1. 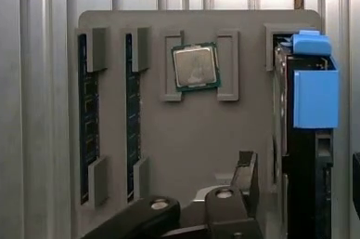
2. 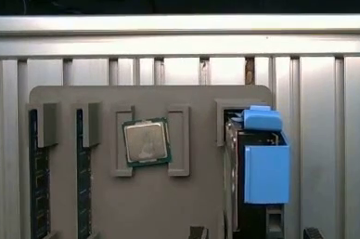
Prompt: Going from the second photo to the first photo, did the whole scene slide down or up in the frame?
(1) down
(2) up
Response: (2) up

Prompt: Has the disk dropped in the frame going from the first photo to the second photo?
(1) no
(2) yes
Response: (2) yes

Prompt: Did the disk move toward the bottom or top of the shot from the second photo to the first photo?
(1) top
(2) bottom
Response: (1) top

